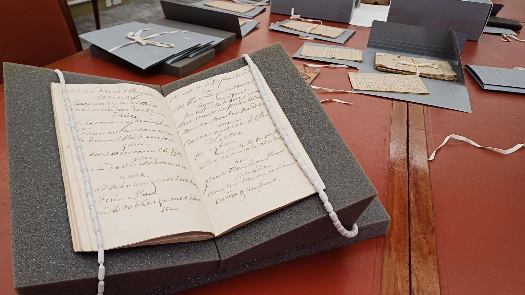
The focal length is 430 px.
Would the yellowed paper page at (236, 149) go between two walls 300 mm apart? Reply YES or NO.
YES

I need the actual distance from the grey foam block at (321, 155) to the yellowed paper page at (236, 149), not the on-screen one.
102 mm

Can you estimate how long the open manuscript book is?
288 mm

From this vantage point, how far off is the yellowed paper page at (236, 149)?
518 mm

